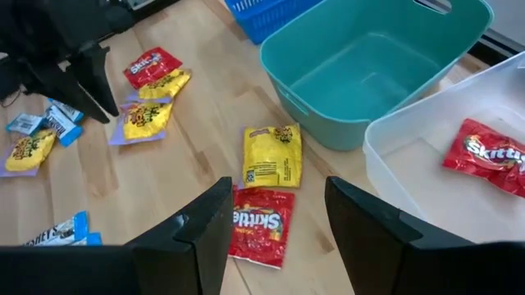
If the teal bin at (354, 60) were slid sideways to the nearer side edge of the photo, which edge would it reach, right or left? right
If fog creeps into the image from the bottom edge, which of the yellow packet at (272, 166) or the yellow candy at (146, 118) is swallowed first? the yellow packet
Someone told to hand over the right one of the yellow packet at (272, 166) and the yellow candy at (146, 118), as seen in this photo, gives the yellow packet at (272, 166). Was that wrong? no
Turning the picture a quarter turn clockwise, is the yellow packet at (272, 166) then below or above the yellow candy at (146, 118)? below
